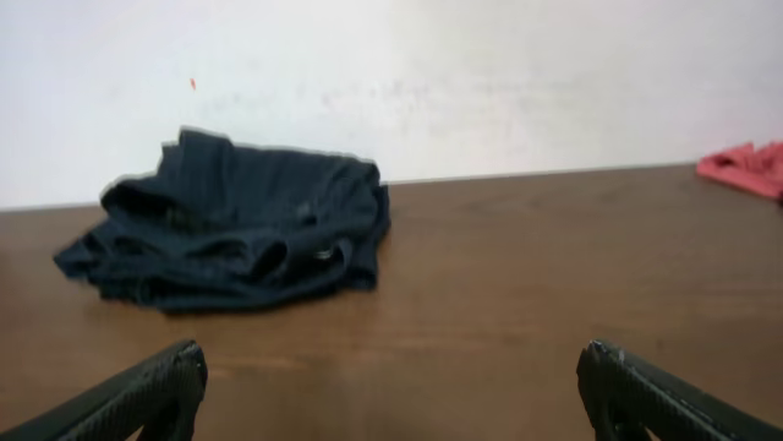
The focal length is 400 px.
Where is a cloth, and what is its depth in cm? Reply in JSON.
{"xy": [248, 230], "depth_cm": 36.4}
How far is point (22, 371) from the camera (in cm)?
32.0
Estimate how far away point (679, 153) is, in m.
0.657
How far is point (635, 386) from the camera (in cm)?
7.5
